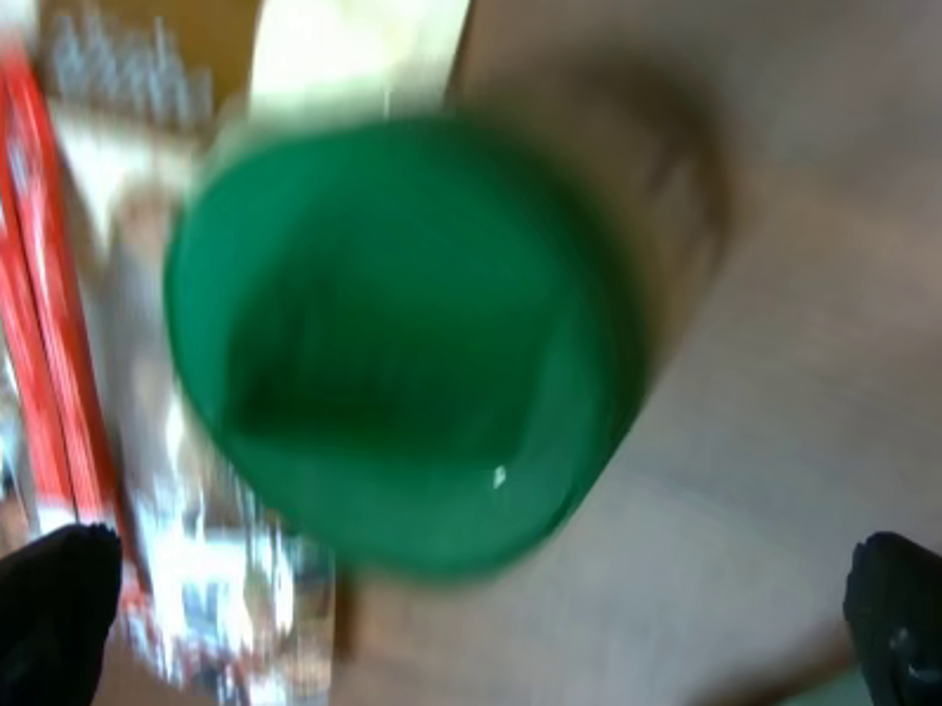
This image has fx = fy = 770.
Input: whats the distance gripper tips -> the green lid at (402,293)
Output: 4 cm.
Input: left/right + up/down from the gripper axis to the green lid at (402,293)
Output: 1 cm to the left, 3 cm up.
